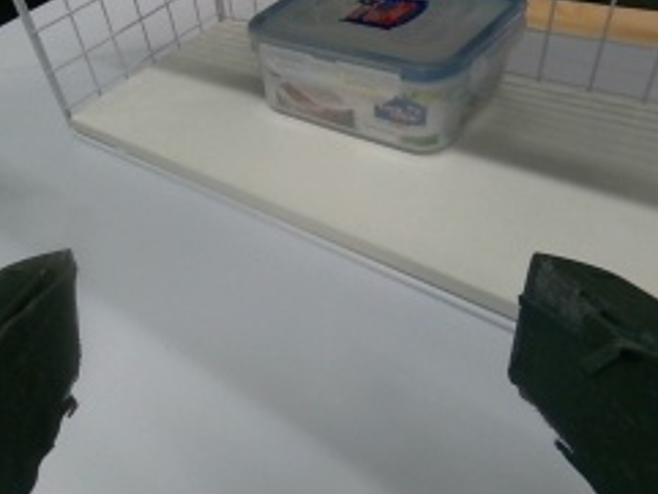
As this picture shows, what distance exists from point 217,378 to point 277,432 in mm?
35

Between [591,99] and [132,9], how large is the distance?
395mm

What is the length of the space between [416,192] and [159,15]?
1.105ft

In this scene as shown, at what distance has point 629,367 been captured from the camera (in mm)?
74

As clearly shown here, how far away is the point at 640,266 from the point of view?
0.245m

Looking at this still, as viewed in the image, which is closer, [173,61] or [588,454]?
[588,454]

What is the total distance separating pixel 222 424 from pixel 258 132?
0.176 m

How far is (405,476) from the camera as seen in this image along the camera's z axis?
0.201m

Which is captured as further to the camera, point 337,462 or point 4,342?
point 337,462

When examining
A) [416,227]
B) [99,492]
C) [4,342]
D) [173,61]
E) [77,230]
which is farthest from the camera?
[173,61]

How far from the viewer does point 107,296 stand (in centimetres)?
26.8

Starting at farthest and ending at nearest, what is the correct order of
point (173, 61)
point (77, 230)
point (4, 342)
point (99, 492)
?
point (173, 61) > point (77, 230) > point (99, 492) > point (4, 342)

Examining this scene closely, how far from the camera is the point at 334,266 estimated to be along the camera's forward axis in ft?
0.901

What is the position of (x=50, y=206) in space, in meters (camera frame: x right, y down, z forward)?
(-0.160, -0.024, 0.322)

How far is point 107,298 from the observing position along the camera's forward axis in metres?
0.266

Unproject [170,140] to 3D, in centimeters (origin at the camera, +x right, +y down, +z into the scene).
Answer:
(-9.3, -6.2, 33.9)

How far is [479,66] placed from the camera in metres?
0.281

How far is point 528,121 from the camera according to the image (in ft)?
1.053

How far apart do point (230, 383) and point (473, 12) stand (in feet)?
0.683

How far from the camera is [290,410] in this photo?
0.724 feet

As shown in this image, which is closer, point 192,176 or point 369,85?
point 369,85

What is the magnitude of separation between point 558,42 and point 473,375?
0.815ft

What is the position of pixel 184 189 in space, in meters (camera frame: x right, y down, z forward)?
(-0.081, -0.032, 0.325)
